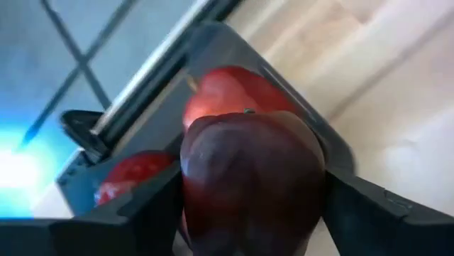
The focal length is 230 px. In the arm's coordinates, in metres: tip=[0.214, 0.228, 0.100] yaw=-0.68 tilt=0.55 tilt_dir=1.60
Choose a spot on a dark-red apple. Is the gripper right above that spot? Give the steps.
Dark-red apple: pixel (252, 180)
Going straight down, the gripper lands at: (250, 170)
Error right in the picture ≈ 0.008 m
Error up in the picture ≈ -0.001 m
Picture right, in the arm's axes = (cos(yaw), sin(yaw)) = (cos(-0.68), sin(-0.68)) = (0.778, -0.629)
Picture up, in the arm's axes = (-sin(yaw), cos(yaw)) = (0.629, 0.778)
Move = error right × picture right + error up × picture up = 0.008 × (0.778, -0.629) + (-0.001) × (0.629, 0.778) = (0.006, -0.006) m
New position = tip + move = (0.214, 0.228) + (0.006, -0.006) = (0.220, 0.222) m
Distance to move = √(0.006² + (-0.006)²) = 0.008 m
Lined up (within 0.02 m)? 0.008 < 0.02, so yes
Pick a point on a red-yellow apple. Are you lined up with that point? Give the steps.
Red-yellow apple: pixel (230, 88)
Going straight down, the gripper lands at: (250, 170)
Error right in the picture ≈ -0.025 m
Error up in the picture ≈ 0.050 m
Picture right, in the arm's axes = (cos(yaw), sin(yaw)) = (cos(-0.68), sin(-0.68)) = (0.778, -0.629)
Picture up, in the arm's axes = (-sin(yaw), cos(yaw)) = (0.629, 0.778)
Move = error right × picture right + error up × picture up = -0.025 × (0.778, -0.629) + 0.050 × (0.629, 0.778) = (0.012, 0.055) m
New position = tip + move = (0.214, 0.228) + (0.012, 0.055) = (0.226, 0.283) m
Distance to move = √(0.012² + 0.055²) = 0.056 m
Lined up (within 0.02 m)? 0.056 ≥ 0.02, so no
